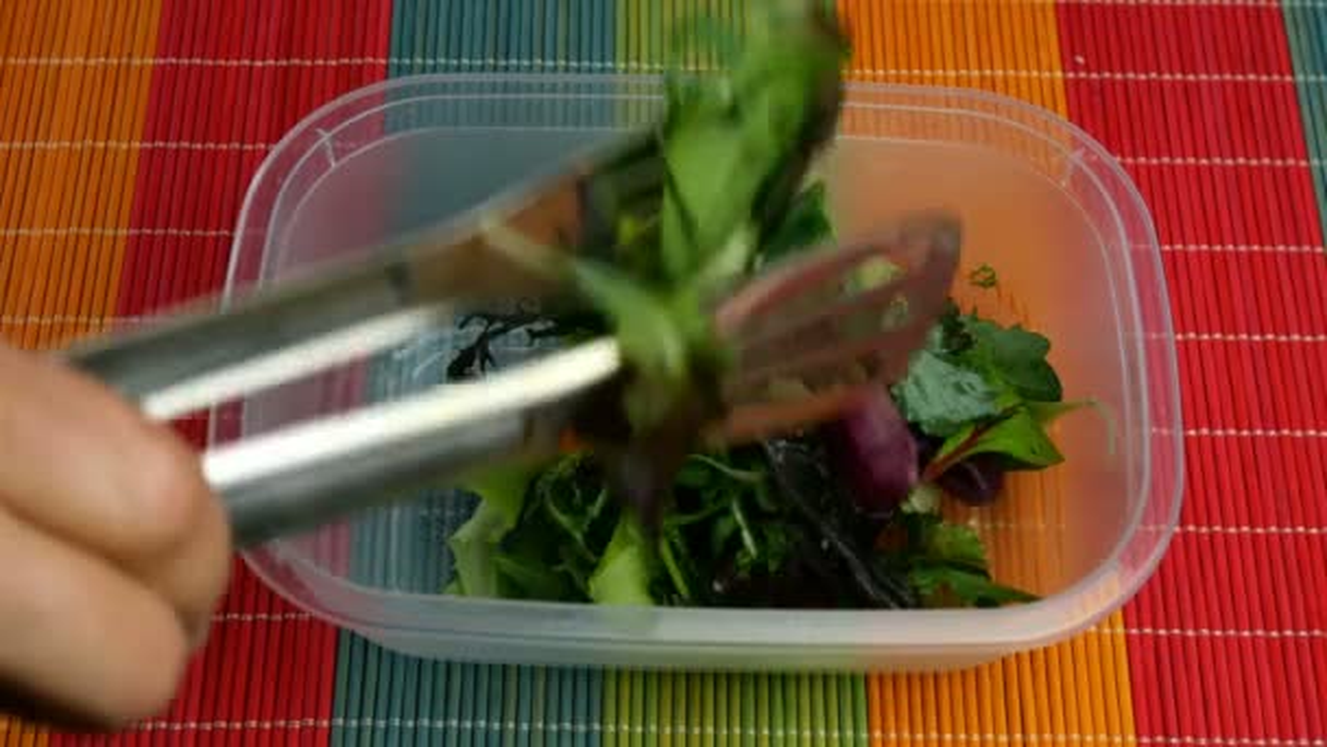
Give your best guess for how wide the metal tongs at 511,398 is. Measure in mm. roughly 47 millimeters
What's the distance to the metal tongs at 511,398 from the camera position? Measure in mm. roughly 351 millimeters
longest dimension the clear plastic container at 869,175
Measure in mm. roughly 223 millimeters
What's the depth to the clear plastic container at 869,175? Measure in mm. roughly 466 millimeters
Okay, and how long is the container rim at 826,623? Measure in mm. roughly 201 millimeters
